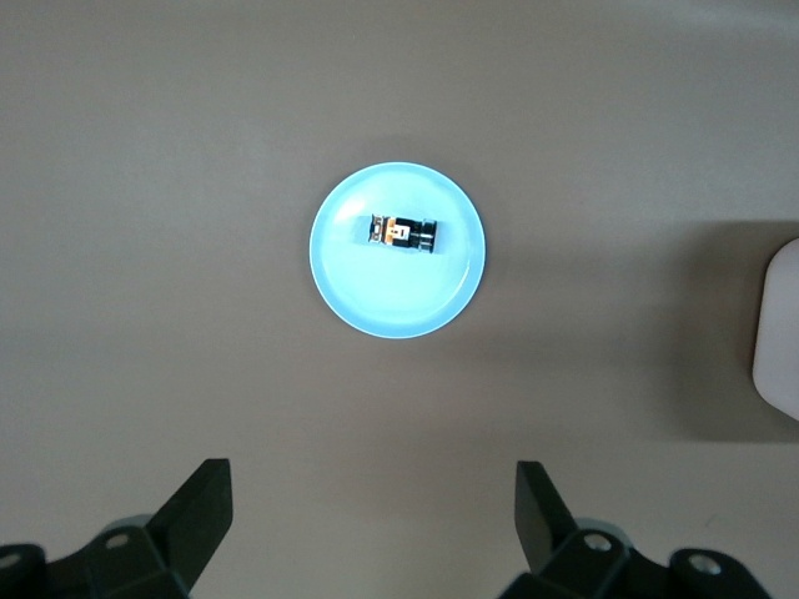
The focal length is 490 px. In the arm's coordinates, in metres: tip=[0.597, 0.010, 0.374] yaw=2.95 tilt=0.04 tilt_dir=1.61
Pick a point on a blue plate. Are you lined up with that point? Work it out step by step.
Blue plate: pixel (390, 292)
Spot straight below the gripper: (391, 317)
Offset right in the picture ≈ -0.001 m
Offset up in the picture ≈ 0.027 m
Picture right, in the arm's axes = (cos(yaw), sin(yaw)) = (cos(2.95), sin(2.95)) = (-0.982, 0.190)
Picture up, in the arm's axes = (-sin(yaw), cos(yaw)) = (-0.190, -0.982)
Move = offset right × picture right + offset up × picture up = -0.001 × (-0.982, 0.190) + 0.027 × (-0.190, -0.982) = (-0.004, -0.027) m
Goal = tip + move = (0.597, 0.010) + (-0.004, -0.027) = (0.593, -0.017) m
Length of the move = √((-0.004)² + (-0.027)²) = 0.027 m
Lined up (within 0.02 m)? 0.027 ≥ 0.02, so no
